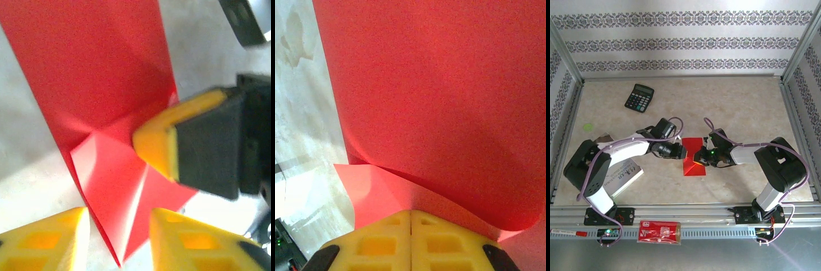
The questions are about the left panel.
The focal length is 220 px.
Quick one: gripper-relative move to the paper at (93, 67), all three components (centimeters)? left 1.5 cm, up 5.1 cm, forward 6.5 cm
